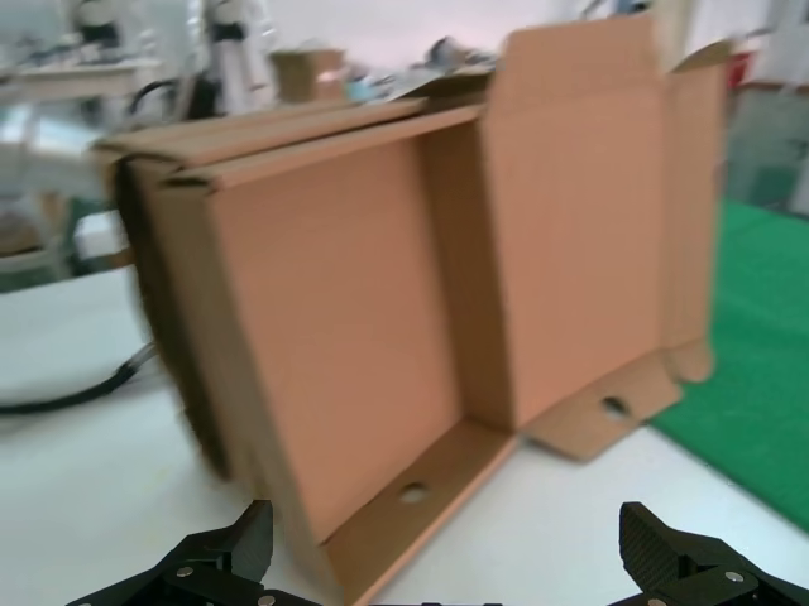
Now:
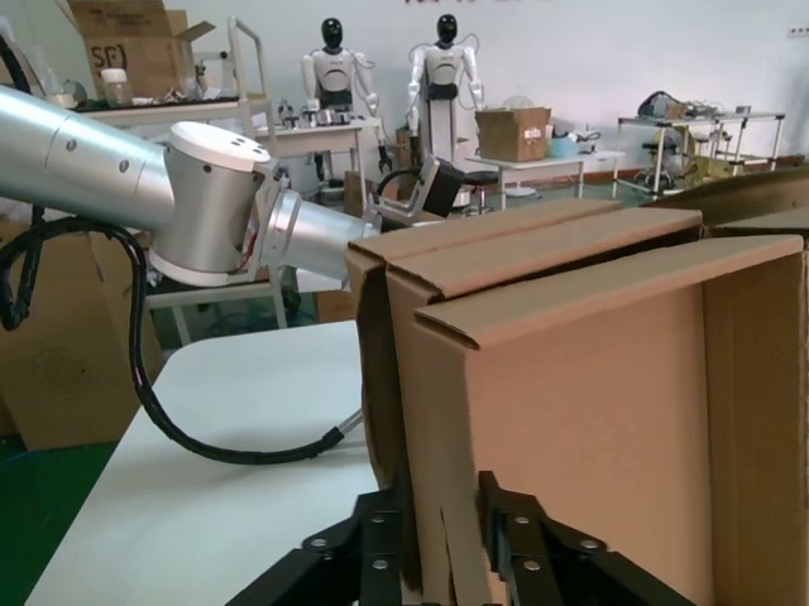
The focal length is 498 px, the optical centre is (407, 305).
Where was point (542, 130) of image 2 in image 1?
[337, 73]
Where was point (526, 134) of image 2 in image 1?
[320, 77]
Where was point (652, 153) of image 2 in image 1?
hidden
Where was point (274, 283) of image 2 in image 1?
[51, 251]
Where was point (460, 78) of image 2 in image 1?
[246, 17]
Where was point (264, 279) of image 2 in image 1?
[35, 247]
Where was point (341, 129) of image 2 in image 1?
[110, 70]
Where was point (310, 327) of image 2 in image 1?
[89, 277]
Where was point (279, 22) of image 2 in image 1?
out of view
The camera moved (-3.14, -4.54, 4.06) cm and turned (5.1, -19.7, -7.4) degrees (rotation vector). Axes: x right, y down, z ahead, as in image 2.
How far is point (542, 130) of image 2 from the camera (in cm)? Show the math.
Same point in image 1: (337, 73)
Lens distortion: small
With the camera's turn undone = (337, 73) rotated by (-5.1, 19.7, 7.4) degrees = (537, 125)
Shift in x = 537 - 542 = -5 px, too small to triangulate
Depth by eye ≈ 274.4 cm
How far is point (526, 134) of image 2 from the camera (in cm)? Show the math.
Same point in image 1: (320, 77)
Lens distortion: small
With the camera's turn undone = (320, 77) rotated by (-5.1, 19.7, 7.4) degrees = (519, 129)
Shift in x = 519 - 526 = -7 px, too small to triangulate
Depth by eye ≈ 271.3 cm
